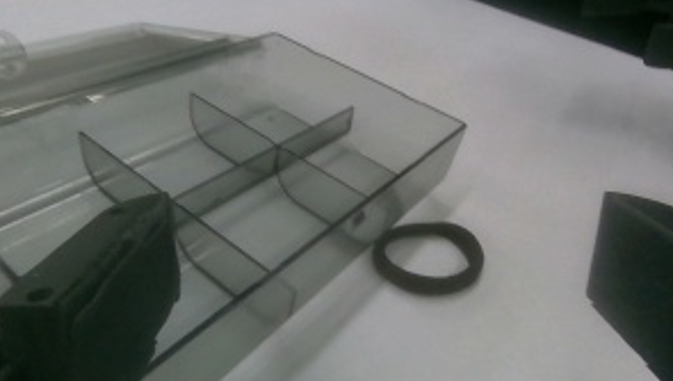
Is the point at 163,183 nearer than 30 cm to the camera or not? Yes.
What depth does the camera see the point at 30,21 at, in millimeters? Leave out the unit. 333
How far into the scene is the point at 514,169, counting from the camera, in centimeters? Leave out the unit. 29.4
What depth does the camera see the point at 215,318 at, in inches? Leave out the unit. 4.9
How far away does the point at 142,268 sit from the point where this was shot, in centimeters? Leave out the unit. 7.4
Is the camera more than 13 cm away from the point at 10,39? Yes.
